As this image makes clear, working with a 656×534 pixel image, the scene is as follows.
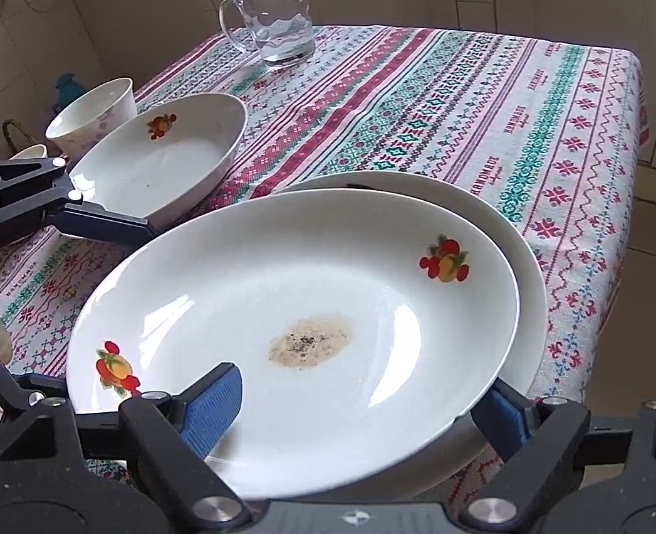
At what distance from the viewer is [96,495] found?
5.5cm

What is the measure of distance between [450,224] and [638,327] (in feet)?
2.643

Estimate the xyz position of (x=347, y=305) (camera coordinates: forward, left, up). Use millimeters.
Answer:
(177, -7, -14)

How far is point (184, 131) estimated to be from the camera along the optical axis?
0.409 meters

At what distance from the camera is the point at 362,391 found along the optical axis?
149 mm

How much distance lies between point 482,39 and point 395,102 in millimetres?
148

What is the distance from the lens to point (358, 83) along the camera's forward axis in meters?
0.409

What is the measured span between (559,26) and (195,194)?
2.778 ft

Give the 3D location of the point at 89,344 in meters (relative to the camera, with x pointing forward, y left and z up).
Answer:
(0.170, 0.097, -0.031)

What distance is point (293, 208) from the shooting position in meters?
0.203

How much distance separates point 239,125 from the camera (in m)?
0.349

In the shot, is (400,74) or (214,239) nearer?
(214,239)

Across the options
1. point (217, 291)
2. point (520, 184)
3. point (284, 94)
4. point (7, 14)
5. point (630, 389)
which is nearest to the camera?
point (217, 291)

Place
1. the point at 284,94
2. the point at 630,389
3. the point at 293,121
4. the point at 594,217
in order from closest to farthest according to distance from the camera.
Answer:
the point at 594,217
the point at 293,121
the point at 284,94
the point at 630,389

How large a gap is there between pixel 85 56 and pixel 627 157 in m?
2.063

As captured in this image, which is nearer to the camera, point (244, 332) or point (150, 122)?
point (244, 332)

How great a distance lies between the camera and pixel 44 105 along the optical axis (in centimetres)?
159.8

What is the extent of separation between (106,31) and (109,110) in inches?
62.95

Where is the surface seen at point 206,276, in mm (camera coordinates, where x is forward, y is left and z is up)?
(201, 54, -4)

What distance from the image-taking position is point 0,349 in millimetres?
198

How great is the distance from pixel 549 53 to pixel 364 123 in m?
0.203

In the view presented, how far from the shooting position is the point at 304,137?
0.368 metres

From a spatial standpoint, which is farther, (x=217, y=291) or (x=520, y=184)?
(x=520, y=184)
